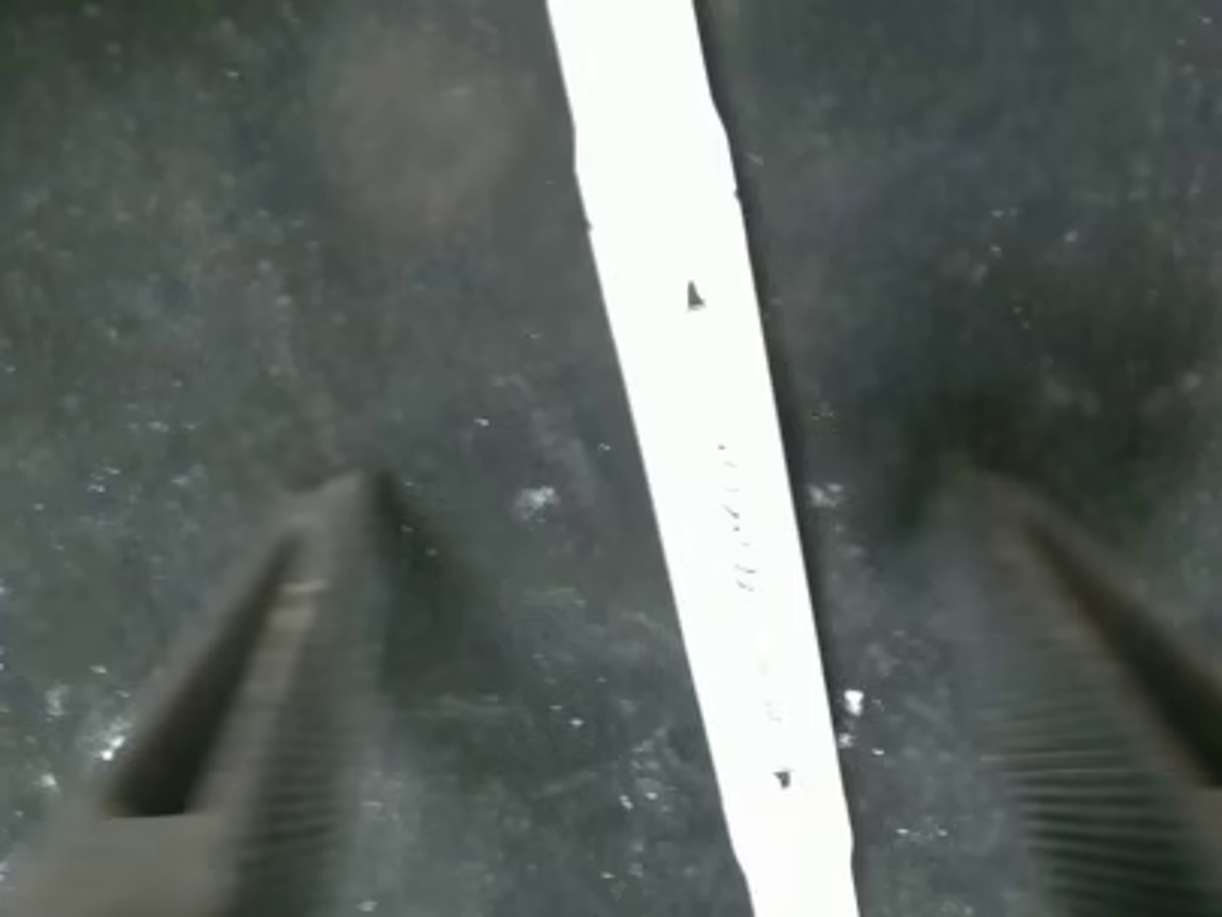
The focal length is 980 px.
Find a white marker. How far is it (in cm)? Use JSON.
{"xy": [650, 140], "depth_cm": 11.0}
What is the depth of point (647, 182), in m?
0.111
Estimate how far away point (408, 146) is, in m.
0.110
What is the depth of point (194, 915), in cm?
7.0
